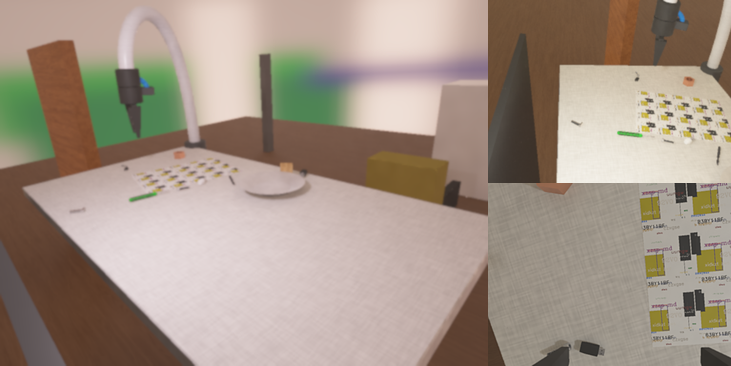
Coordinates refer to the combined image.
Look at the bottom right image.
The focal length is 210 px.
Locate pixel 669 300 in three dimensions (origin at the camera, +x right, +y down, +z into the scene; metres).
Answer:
(0.067, 0.029, 0.235)

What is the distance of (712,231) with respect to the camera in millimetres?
226

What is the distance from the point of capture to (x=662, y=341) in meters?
0.24

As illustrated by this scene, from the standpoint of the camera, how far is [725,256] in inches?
8.90

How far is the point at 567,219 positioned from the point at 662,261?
0.12 metres

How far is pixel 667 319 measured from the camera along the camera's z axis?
0.24 metres

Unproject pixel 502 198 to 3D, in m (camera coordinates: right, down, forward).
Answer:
(-0.121, -0.086, 0.245)

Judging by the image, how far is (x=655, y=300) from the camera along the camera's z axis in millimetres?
236

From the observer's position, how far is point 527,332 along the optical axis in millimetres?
253

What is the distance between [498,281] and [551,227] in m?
0.09

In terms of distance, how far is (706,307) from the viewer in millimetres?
232

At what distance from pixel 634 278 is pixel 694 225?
8.5cm

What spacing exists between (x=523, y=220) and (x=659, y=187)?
156mm

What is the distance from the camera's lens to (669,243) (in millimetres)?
231

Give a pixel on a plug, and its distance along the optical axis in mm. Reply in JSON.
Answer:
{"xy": [591, 349], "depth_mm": 241}
